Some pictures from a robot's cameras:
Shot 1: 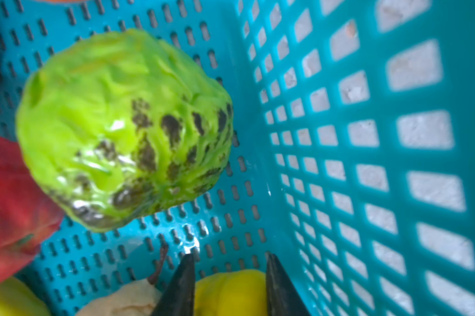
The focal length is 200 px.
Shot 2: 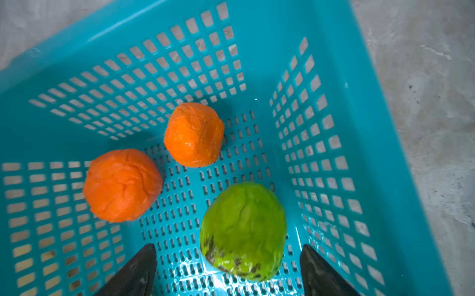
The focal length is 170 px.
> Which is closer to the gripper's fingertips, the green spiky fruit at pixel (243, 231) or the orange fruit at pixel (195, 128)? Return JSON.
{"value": "green spiky fruit"}
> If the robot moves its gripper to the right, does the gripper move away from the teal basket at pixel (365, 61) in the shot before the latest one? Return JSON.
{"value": false}
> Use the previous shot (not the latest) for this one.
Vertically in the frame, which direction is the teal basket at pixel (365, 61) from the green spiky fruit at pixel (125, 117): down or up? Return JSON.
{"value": "up"}
